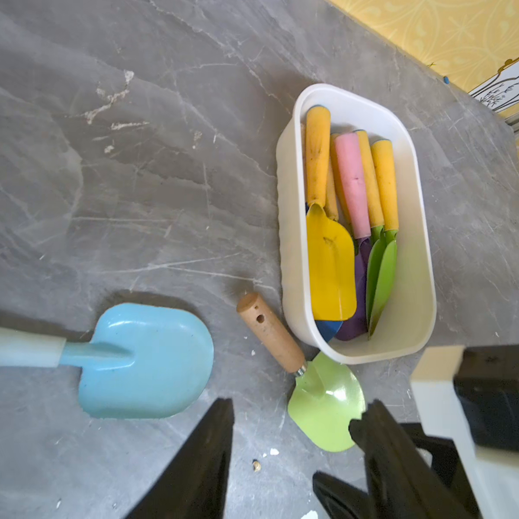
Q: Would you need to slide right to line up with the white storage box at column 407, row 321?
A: yes
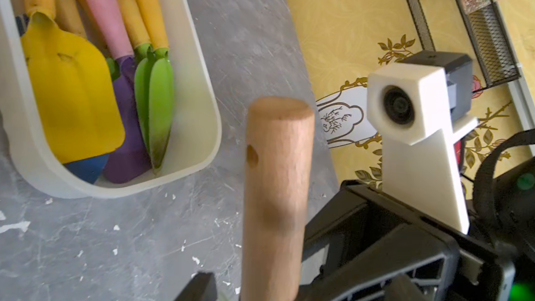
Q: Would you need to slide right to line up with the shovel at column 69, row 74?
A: no
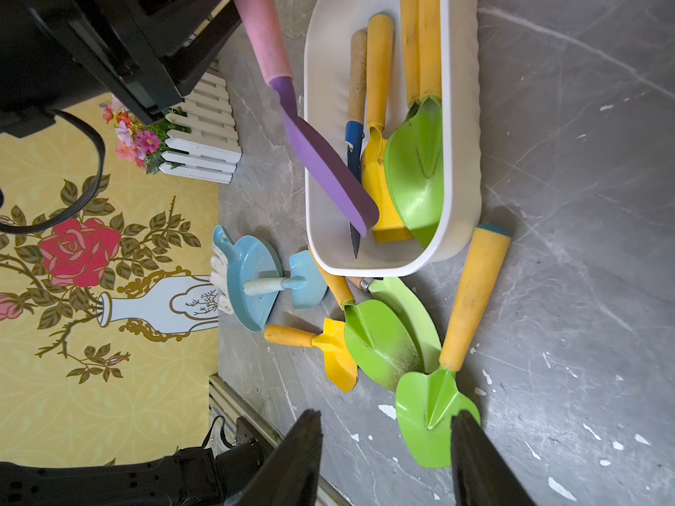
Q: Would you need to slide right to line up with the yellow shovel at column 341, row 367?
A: no
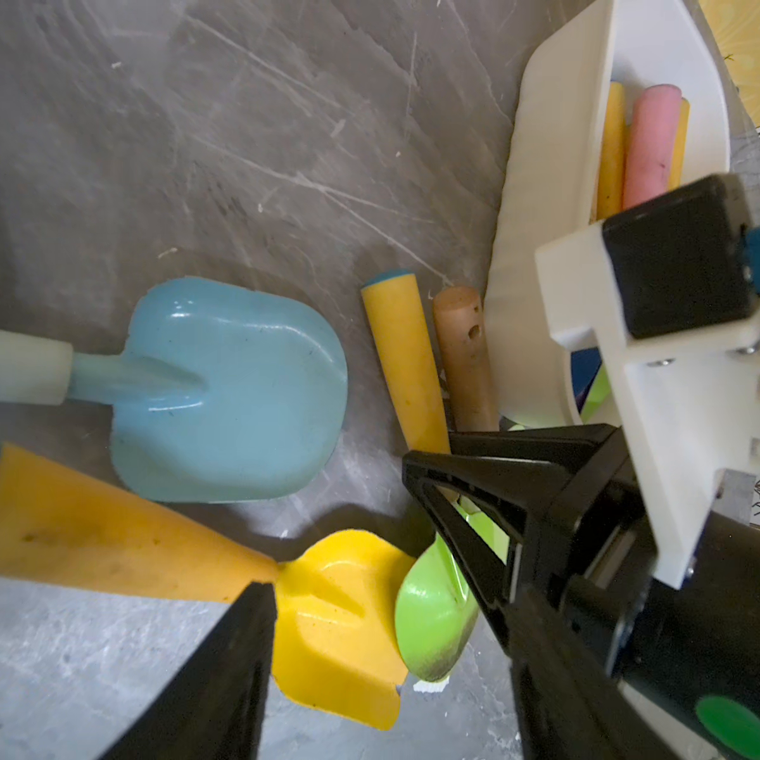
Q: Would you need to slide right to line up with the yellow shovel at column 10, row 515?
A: no
